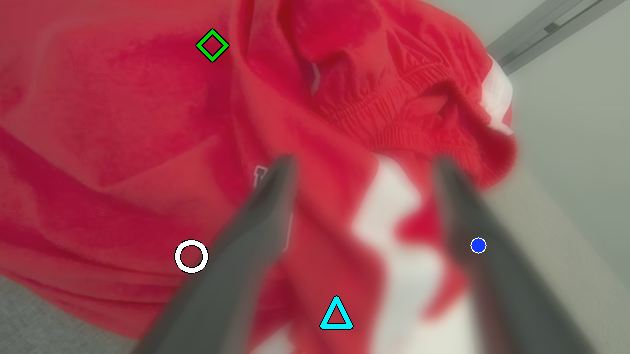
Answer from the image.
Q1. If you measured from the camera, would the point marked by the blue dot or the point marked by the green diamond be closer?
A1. The point marked by the blue dot

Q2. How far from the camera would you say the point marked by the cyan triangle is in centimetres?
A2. 11.1 cm

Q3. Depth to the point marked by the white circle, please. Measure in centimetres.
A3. 11.4 cm

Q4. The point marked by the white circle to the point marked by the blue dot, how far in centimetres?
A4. 8.6 cm

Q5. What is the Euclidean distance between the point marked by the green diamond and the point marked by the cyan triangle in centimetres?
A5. 12.2 cm

